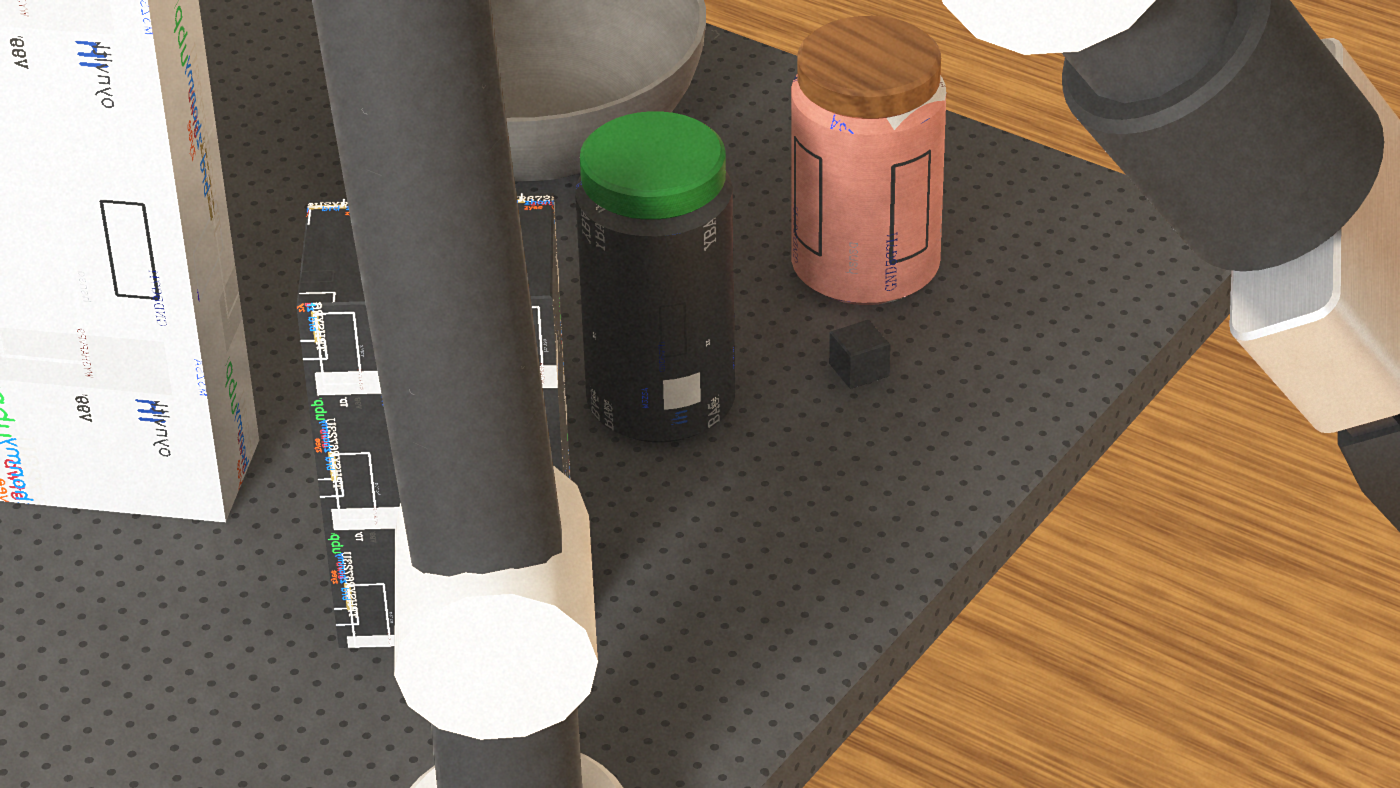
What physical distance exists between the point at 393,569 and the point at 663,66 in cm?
39.5

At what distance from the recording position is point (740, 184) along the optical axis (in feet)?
5.085

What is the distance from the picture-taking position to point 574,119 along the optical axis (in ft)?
4.864

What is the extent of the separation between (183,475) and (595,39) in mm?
374

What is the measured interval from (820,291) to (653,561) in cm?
18.8

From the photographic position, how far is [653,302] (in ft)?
4.421

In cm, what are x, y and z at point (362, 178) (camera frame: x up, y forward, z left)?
(6.5, 97.9, 10.2)

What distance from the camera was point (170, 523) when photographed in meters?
1.369

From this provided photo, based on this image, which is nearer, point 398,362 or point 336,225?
point 398,362

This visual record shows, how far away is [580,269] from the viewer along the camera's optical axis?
1.368 metres

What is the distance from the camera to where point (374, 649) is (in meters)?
1.308

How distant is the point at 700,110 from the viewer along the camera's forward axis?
1.599 meters

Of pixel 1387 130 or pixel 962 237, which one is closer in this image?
pixel 1387 130

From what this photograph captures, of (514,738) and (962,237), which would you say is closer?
(514,738)

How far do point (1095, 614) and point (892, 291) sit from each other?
4.038 ft

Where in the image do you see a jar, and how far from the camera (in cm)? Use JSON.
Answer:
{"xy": [867, 160], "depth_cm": 141.7}

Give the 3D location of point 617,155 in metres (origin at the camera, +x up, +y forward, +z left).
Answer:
(0.098, 1.336, 0.034)

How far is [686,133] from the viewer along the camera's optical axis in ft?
4.419
